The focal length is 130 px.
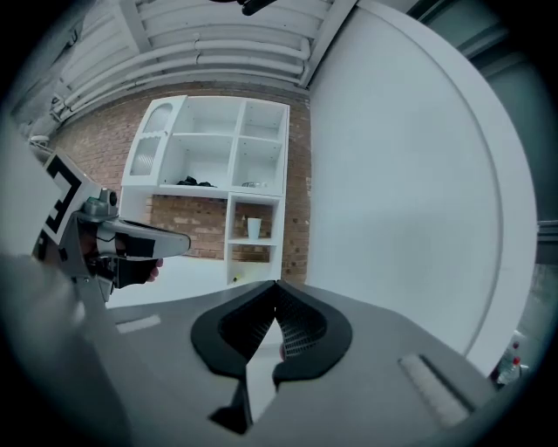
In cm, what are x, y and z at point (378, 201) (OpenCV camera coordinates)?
(40.2, -7.7, 45.7)

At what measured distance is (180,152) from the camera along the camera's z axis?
700mm

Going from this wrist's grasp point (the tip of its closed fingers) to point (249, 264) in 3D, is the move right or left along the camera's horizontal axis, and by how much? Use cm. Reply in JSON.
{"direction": "left", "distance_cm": 19.7}

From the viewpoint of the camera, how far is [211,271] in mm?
800

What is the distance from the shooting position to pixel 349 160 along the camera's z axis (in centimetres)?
63.0

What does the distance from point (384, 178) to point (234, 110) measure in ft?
3.289

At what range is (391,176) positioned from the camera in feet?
1.287

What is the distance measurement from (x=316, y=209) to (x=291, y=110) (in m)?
1.002

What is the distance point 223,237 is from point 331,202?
788 mm

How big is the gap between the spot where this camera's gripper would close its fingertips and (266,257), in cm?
91.4

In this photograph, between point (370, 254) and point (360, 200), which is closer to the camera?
point (370, 254)

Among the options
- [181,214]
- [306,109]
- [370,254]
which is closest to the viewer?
[370,254]

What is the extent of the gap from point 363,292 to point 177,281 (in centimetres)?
103.7

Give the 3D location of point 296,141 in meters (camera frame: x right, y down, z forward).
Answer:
(0.153, -0.693, 1.058)

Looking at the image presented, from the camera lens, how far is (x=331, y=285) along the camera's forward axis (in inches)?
28.07

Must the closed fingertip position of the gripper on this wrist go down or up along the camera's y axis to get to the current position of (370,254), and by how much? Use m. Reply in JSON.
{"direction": "down", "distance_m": 0.091}

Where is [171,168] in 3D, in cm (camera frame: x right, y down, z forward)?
(-65.7, -31.7, 63.5)

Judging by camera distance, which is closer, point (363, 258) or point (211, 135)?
point (363, 258)

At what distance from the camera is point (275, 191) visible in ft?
2.269

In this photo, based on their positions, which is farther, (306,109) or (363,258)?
(306,109)

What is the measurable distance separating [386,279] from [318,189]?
2.402 feet

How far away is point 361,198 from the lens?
551mm

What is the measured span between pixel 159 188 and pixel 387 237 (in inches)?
43.13

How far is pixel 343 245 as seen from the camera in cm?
65.3

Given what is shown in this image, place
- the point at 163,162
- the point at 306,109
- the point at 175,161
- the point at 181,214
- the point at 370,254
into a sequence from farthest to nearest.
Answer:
the point at 306,109
the point at 181,214
the point at 175,161
the point at 163,162
the point at 370,254

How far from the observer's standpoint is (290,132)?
1048 mm

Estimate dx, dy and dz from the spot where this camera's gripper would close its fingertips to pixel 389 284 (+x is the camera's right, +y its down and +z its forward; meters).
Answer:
(0.409, 0.182, 0.265)
